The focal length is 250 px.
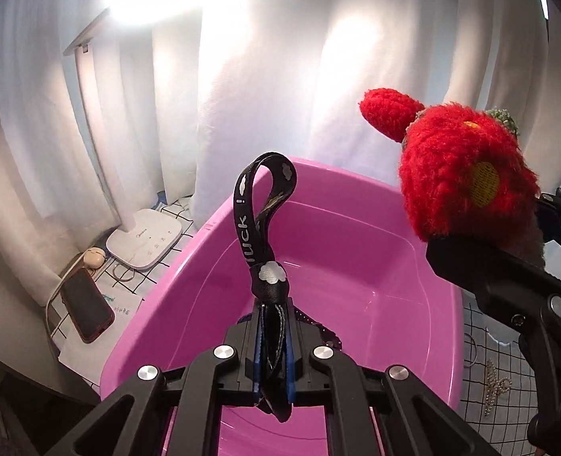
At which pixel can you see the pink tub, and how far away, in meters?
(357, 264), 0.388 meters

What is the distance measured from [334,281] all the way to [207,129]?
1.032ft

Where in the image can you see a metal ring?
[469,350]

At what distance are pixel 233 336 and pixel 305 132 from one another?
326mm

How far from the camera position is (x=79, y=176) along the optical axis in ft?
1.017

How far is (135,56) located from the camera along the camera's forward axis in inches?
12.73

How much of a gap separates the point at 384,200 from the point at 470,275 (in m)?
0.266

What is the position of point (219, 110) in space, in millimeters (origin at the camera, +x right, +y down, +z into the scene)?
(-76, -149, 278)

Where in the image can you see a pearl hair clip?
[494, 387]

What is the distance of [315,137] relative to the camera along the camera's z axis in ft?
1.060

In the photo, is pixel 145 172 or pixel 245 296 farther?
pixel 145 172

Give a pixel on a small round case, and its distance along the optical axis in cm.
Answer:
(93, 257), 38.1 cm

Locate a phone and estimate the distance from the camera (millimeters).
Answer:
[87, 306], 318 millimeters

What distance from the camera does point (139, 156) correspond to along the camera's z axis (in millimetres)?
445

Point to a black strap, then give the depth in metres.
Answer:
(261, 232), 0.115 metres

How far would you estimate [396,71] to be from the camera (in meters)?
0.209

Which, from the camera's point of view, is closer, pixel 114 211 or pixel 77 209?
pixel 77 209

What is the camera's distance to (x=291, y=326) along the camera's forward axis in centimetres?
9.4

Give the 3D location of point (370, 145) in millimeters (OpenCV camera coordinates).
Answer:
(117, -108, 292)

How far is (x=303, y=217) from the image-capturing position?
375mm

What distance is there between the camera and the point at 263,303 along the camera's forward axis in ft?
0.346

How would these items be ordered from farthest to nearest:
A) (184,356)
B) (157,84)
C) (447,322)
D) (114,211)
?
1. (114,211)
2. (157,84)
3. (184,356)
4. (447,322)

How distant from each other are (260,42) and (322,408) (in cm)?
48.3
